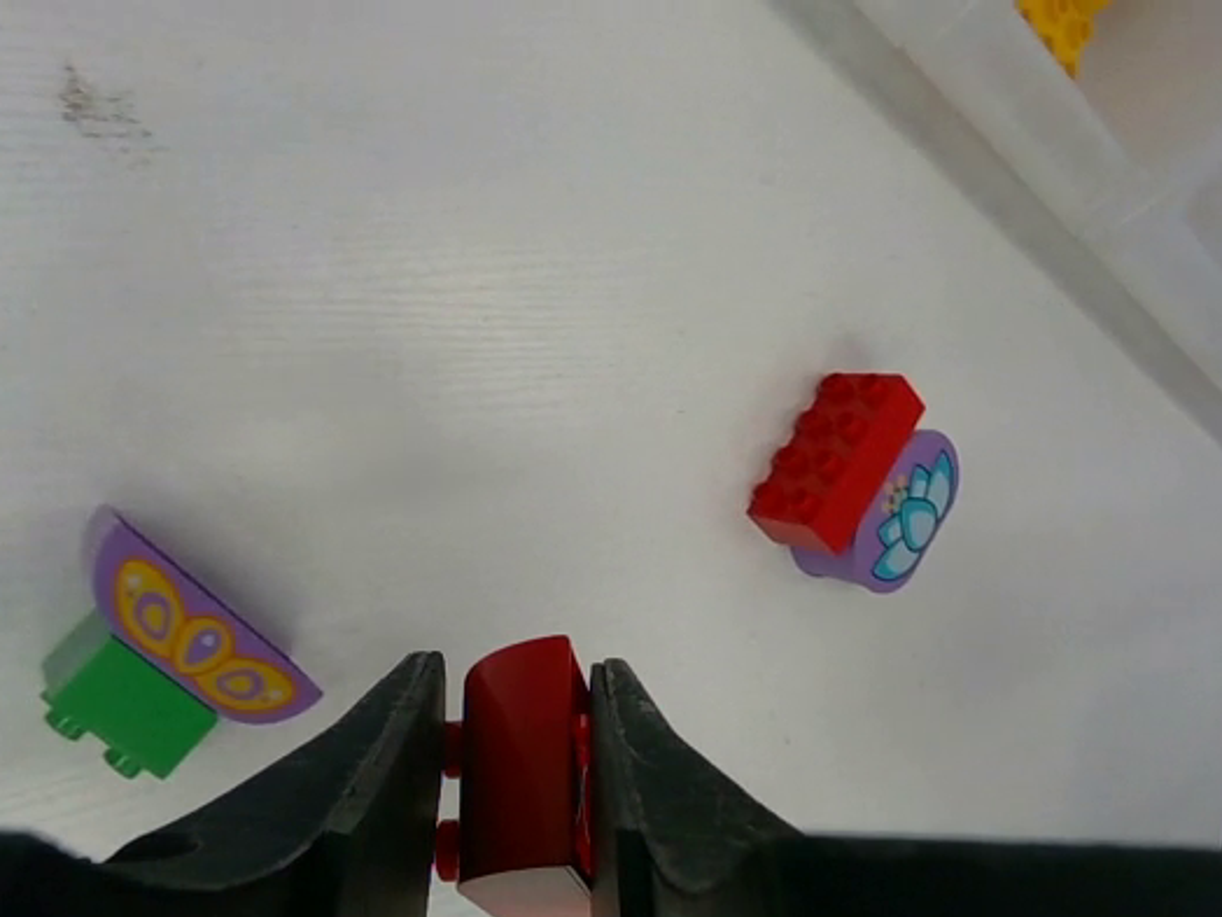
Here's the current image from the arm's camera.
The green brick near column 103, row 689 — how long is it in centimetres? Format: JSON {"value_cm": 4.0}
What distance is the green brick near column 103, row 689 from the camera at in centimetres? Format: JSON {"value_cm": 19.7}
How wide should I open the fingers to get around the green brick near column 103, row 689 in centimetres? Format: JSON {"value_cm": 1.9}
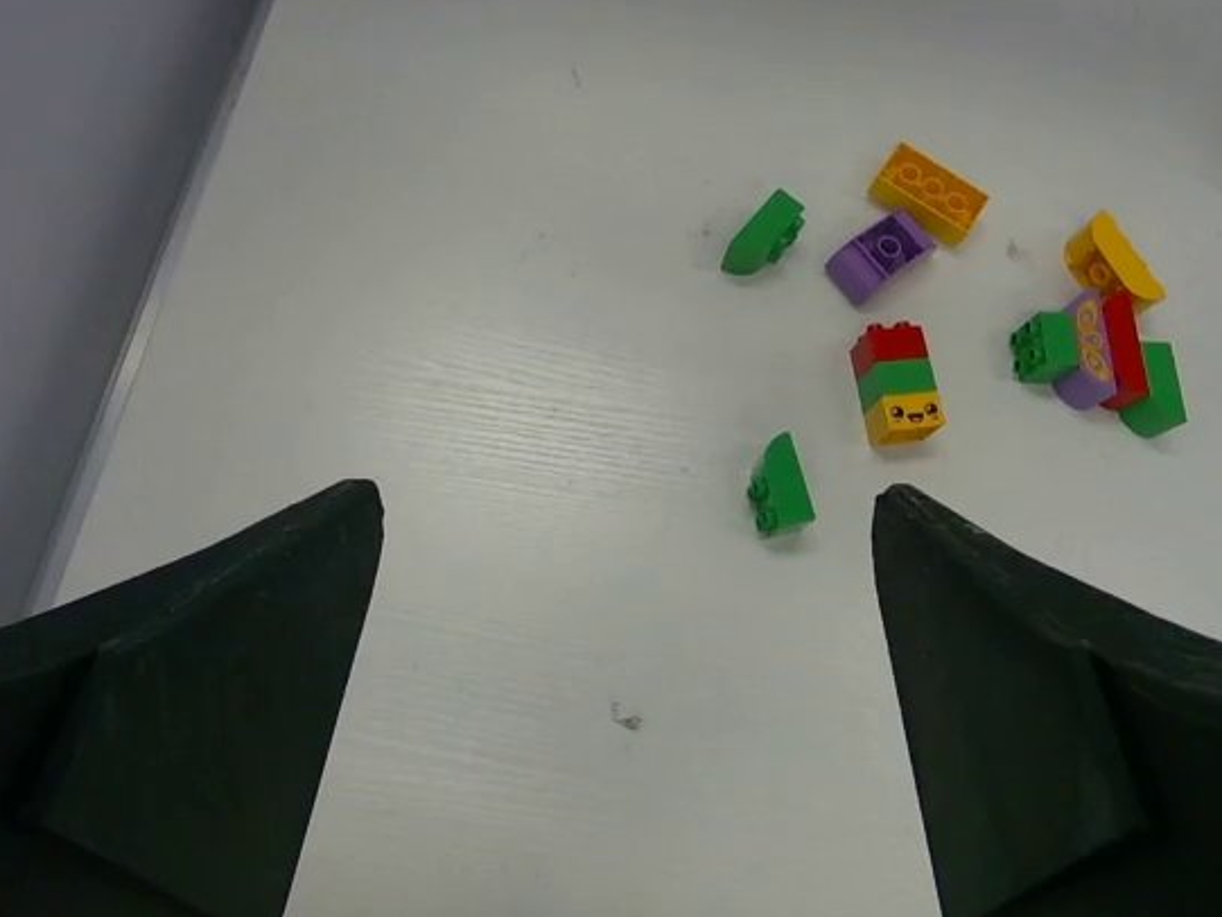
The orange-yellow brick near column 945, row 204 — how long is it in centimetres? Format: JSON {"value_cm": 6.3}
What distance is the purple brick near column 870, row 260 from the camera at in centimetres? Format: JSON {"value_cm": 49.9}
How wide should I open the fingers to get around the purple brick near column 870, row 260 in centimetres? Format: JSON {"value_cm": 3.1}
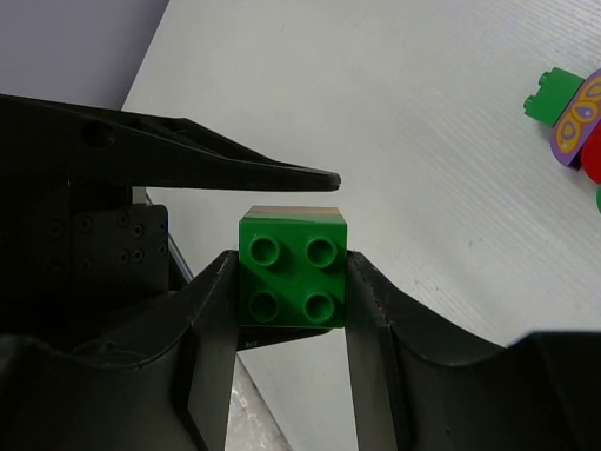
What distance is the green brick near column 545, row 107 from the camera at in centimetres? Format: JSON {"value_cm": 27.5}
